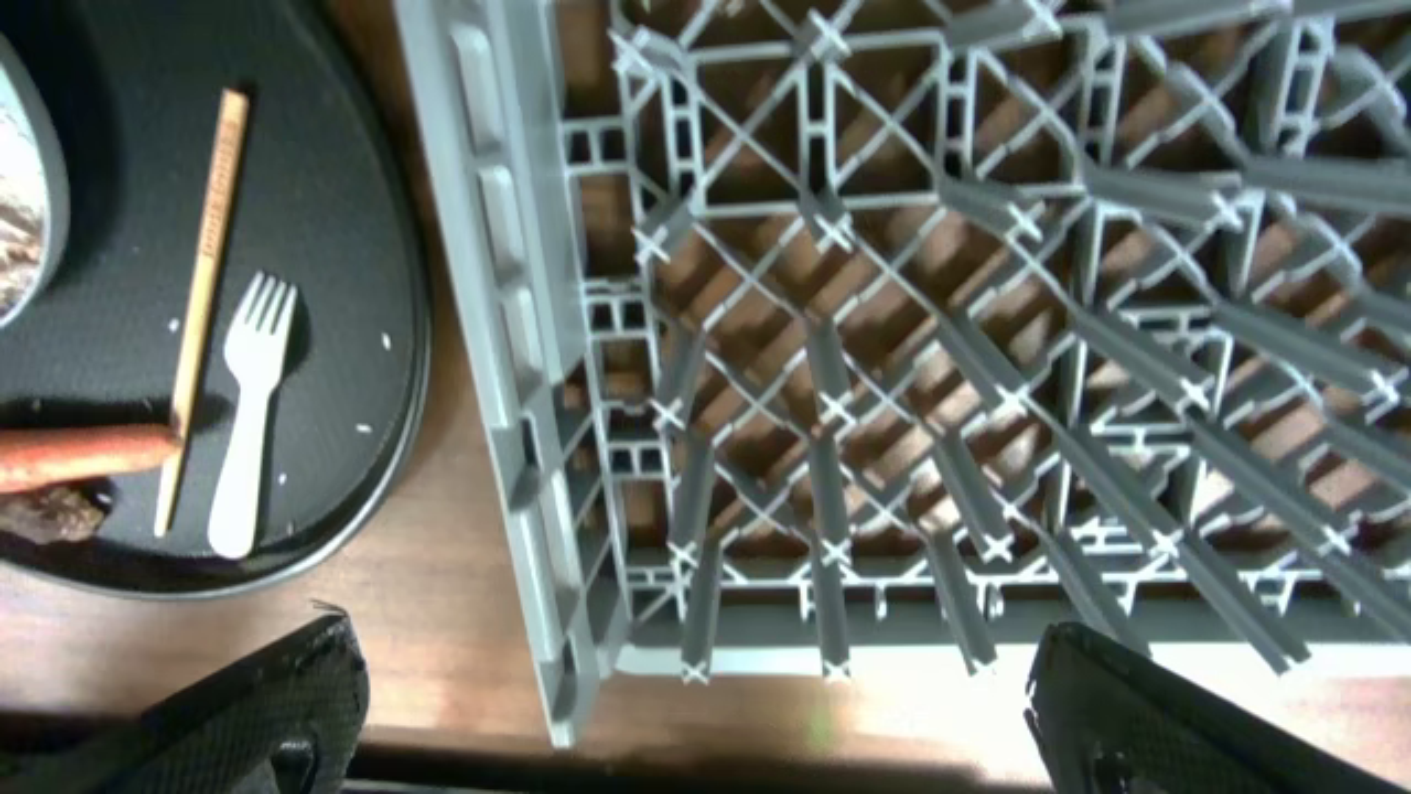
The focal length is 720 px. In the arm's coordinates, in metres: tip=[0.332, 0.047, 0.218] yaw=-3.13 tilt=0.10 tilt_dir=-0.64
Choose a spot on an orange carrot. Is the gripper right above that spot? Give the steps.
Orange carrot: pixel (47, 455)
Going straight down, the gripper lands at: (743, 300)
Gap right in the picture ≈ -0.334 m
Gap up in the picture ≈ -0.083 m
Picture right, in the arm's axes = (cos(yaw), sin(yaw)) = (cos(-3.13), sin(-3.13)) = (-1.000, -0.012)
Picture up, in the arm's axes = (-sin(yaw), cos(yaw)) = (0.012, -1.000)
Move = gap right × picture right + gap up × picture up = -0.334 × (-1.000, -0.012) + (-0.083) × (0.012, -1.000) = (0.333, 0.087) m
Target = tip + move = (0.332, 0.047) + (0.333, 0.087) = (0.665, 0.134) m
Distance to move = √(0.333² + 0.087²) = 0.344 m
Lined up (within 0.02 m)? 0.344 ≥ 0.02, so no
